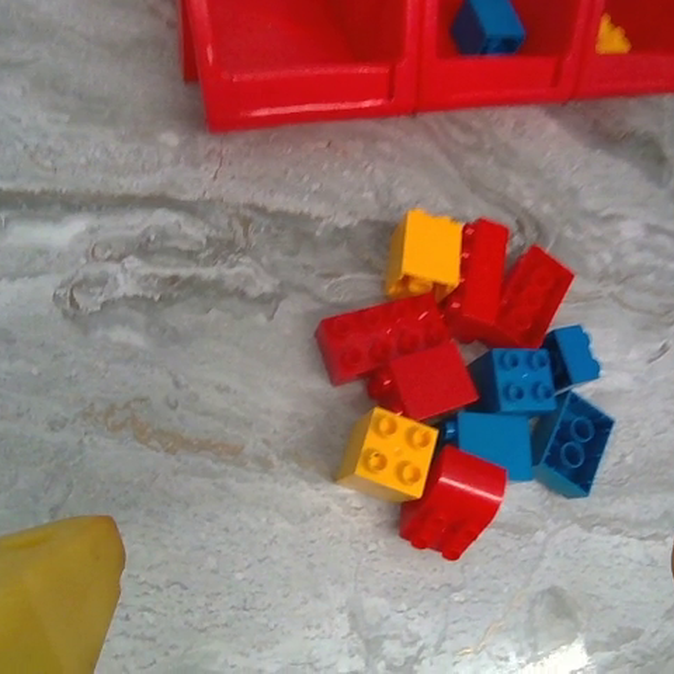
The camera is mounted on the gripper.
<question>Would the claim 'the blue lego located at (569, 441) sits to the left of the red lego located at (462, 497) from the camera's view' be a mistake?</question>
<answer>yes</answer>
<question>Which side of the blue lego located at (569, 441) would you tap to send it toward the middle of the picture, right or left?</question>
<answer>right</answer>
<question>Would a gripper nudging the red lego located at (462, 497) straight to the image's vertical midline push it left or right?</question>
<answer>left</answer>
